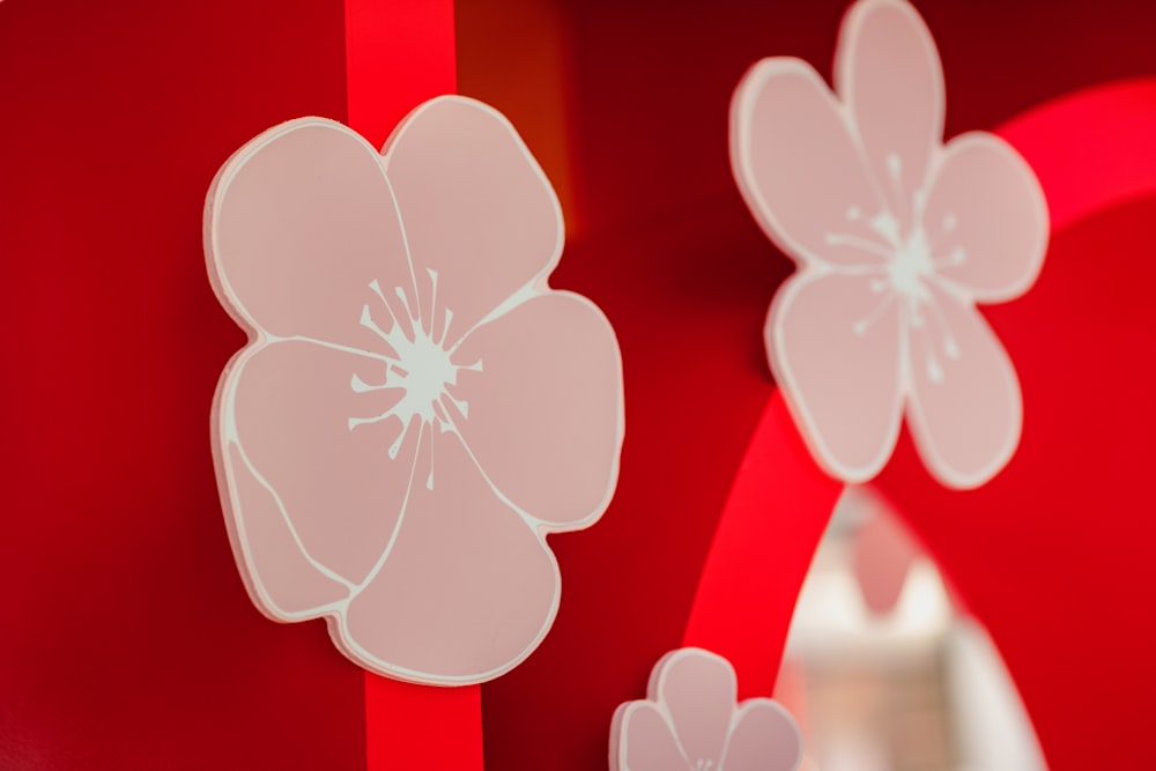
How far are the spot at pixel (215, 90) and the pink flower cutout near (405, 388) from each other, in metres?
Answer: 0.178
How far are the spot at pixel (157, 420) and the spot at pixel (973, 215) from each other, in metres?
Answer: 0.619
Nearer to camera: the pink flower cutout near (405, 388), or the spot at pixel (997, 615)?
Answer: pink flower cutout near (405, 388)
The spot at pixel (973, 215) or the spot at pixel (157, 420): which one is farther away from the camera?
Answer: spot at pixel (973, 215)
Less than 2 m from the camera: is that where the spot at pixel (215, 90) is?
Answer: yes
